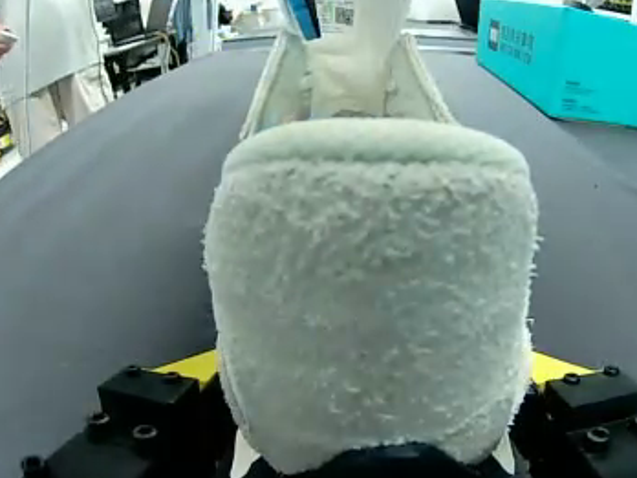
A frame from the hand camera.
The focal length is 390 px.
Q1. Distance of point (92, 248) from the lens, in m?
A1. Around 0.226 m.

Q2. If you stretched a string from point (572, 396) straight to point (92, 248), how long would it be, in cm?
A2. Around 26.2 cm.

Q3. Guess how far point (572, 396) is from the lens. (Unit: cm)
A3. Around 6.4 cm.

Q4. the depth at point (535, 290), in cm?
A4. Around 17.1 cm.

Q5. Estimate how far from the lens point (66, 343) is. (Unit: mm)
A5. Around 161 mm.

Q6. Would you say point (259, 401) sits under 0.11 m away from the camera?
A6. Yes.

